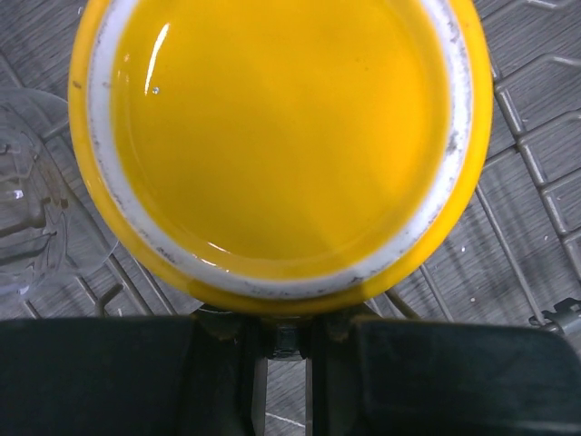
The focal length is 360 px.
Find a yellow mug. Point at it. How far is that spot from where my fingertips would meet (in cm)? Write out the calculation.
Where the fingertips would meet: at (285, 259), depth ≈ 14.9 cm
Yellow mug: at (281, 153), depth ≈ 6.7 cm
Ahead = object depth − fingertip depth = 6.7 − 14.9 = -8.2 cm
Right of the fingertips ≈ 0.1 cm
Down from the fingertips ≈ -2.9 cm
Straight-line distance = √(ahead² + right² + down²) = √((-8.2)² + 0.1² + (-2.9)²) = 8.7 cm
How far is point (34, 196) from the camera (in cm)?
11.1
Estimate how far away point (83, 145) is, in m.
0.065
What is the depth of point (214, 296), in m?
0.070
